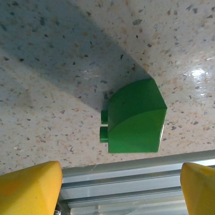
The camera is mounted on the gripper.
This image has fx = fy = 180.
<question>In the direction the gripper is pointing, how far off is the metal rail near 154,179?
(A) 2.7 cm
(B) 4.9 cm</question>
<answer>B</answer>
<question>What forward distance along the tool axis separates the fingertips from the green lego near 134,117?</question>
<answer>0.7 cm.</answer>
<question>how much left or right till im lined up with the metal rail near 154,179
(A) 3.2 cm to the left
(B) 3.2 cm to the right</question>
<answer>B</answer>
